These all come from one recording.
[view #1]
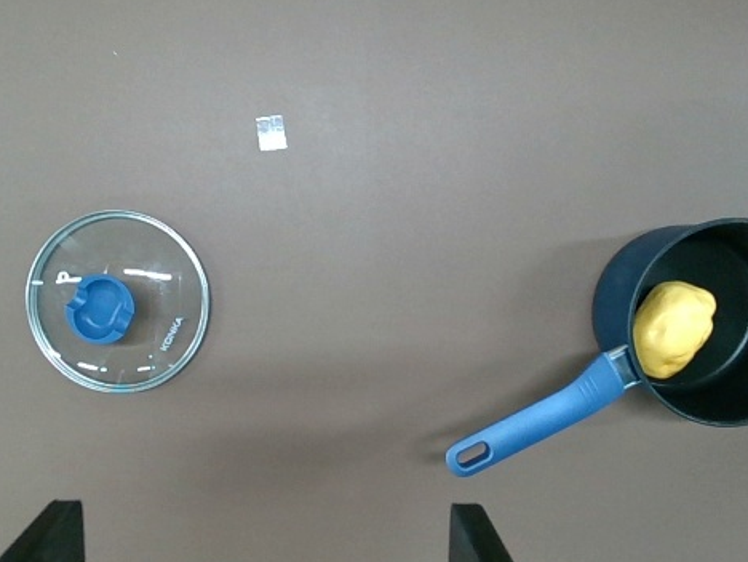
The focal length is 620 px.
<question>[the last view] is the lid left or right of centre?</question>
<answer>Left.</answer>
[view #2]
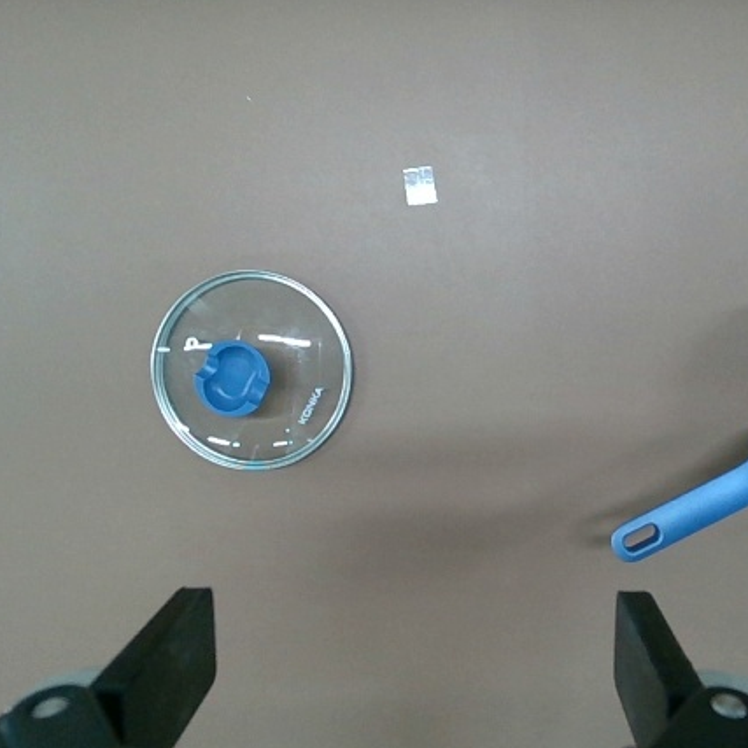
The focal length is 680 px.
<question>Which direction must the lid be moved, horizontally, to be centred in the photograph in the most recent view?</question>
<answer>Right.</answer>
